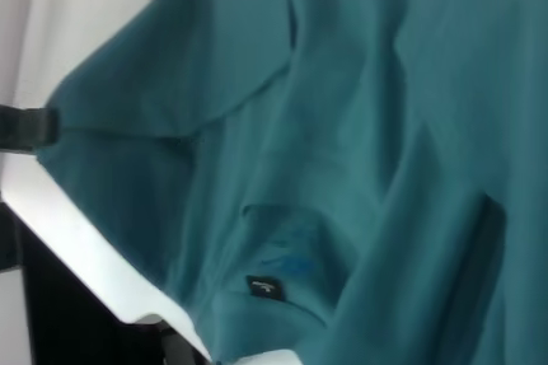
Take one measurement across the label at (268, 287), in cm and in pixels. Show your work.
Real size ≈ 1.7 cm
Opposite edges: (248, 282), (283, 291)
Size in pixels = √((283 − 248)² + (291 − 282)²) = 36 px
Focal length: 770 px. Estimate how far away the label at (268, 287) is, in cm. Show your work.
Depth = focal length × real size ÷ size in pixels = 770 × 1.7 ÷ 36 = 36.4 cm
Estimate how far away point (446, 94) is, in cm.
26.8
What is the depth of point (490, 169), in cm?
25.1
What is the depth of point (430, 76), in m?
0.280
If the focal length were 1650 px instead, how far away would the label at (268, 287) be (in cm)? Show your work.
Depth = focal length × real size ÷ size in pixels = 1650 × 1.7 ÷ 36 = 77.9 cm
